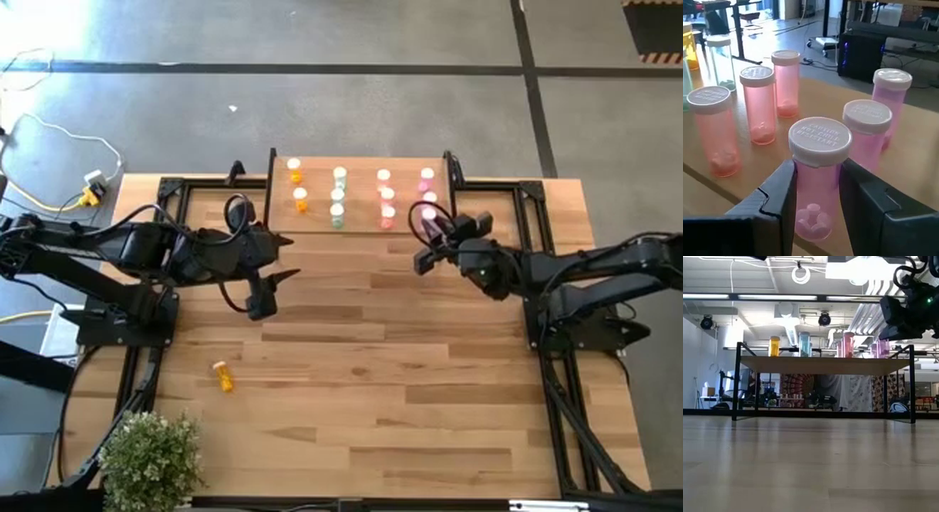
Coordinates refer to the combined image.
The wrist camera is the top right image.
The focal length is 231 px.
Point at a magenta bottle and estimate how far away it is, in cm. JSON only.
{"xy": [817, 178], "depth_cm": 9.5}
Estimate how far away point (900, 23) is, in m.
3.305
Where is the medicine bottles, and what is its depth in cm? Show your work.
Location: (760, 107)
Edges: (756, 66), (760, 145)
Size in pixels = sqrt((760 - 756)^2 + (145 - 66)^2) = 79 px
Actual size ≈ 6.5 cm
Distance from the camera = focal length * actual size / size in pixels = 231 * 6.5 / 79 = 19.0 cm
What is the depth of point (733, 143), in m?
0.163
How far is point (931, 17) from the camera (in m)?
3.209
